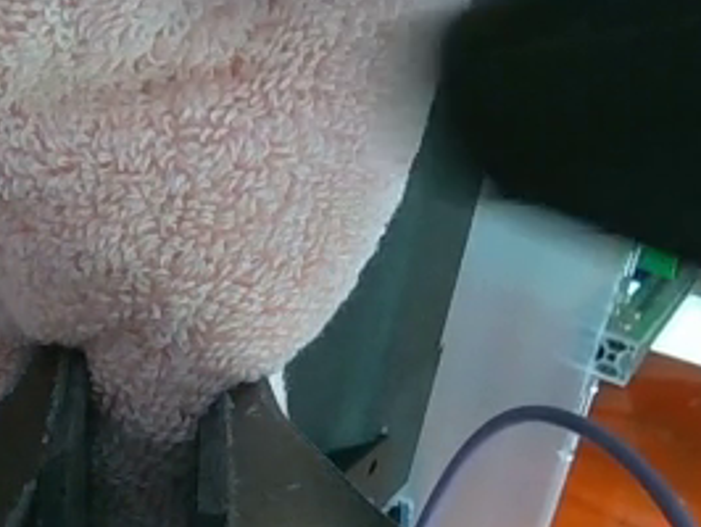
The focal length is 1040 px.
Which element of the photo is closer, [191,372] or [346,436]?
[191,372]

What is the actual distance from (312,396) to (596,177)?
0.247 metres

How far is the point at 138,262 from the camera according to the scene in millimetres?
106

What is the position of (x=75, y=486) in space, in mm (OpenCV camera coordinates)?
(-25, 20, 92)

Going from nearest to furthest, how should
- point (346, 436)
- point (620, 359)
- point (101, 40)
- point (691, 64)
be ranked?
point (691, 64) → point (101, 40) → point (346, 436) → point (620, 359)

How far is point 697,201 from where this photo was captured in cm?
7.6

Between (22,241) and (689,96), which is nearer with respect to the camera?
(689,96)

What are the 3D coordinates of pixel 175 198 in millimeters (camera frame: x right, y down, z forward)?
(-18, -7, 104)

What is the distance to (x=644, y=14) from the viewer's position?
74mm

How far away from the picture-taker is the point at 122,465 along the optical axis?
0.382ft

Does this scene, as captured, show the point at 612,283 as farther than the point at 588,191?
Yes

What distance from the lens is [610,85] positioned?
0.077 metres

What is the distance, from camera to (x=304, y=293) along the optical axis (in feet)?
0.380

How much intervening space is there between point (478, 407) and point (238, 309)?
42.1 centimetres

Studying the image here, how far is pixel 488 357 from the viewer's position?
50.6 cm

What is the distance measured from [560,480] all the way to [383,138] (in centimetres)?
78.9

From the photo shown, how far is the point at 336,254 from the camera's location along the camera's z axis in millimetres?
117

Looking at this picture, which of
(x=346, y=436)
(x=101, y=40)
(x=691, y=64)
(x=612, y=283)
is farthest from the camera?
(x=612, y=283)

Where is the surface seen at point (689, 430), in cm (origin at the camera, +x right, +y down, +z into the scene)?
(35.3, 17.6, 115.4)

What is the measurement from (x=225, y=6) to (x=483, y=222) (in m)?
0.317

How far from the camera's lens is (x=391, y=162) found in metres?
0.118
